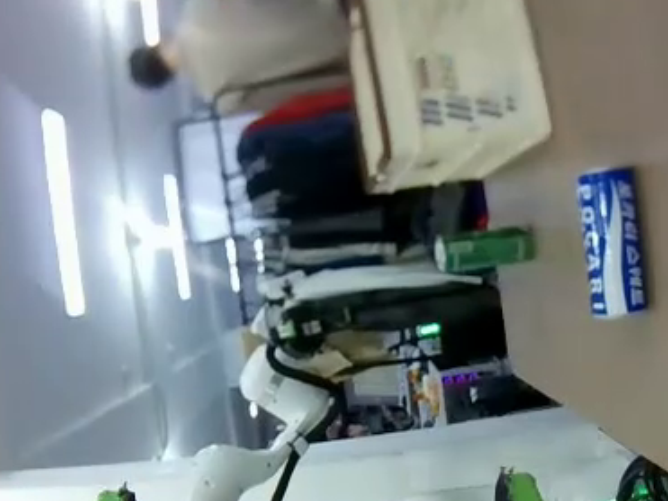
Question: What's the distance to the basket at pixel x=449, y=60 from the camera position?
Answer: roughly 76 cm

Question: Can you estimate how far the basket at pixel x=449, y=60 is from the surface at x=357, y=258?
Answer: roughly 129 cm

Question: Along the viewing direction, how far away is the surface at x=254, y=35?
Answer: roughly 232 cm

